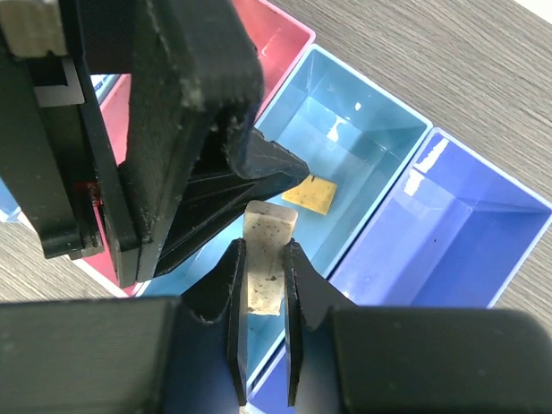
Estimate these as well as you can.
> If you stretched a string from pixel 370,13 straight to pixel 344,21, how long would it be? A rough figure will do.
About 0.02 m.
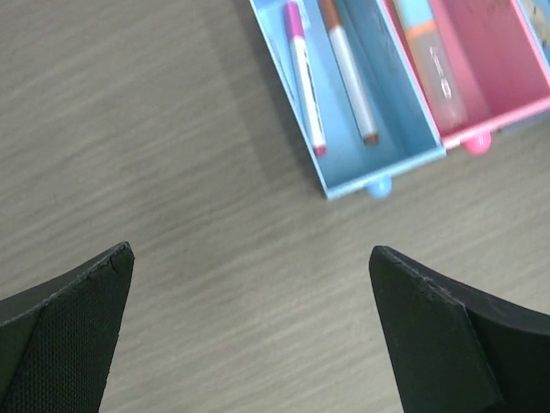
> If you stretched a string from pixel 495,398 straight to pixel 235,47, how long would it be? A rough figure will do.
About 0.30 m.
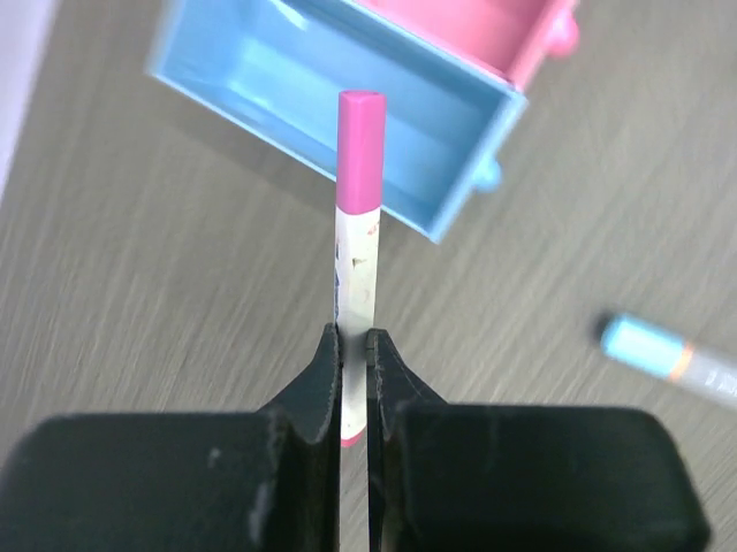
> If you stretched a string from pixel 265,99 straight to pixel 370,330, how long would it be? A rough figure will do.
About 0.21 m.
